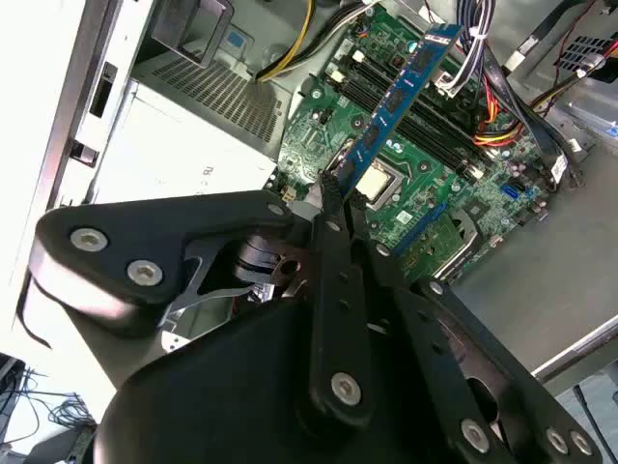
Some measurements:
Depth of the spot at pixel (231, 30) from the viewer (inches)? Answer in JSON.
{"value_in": 11.9}
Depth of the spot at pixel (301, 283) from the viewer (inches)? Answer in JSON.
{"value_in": 3.9}
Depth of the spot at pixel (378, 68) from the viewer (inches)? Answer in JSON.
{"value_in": 11.8}
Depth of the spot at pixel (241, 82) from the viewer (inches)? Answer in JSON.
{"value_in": 10.9}
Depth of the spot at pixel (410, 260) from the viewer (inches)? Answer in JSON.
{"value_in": 14.3}
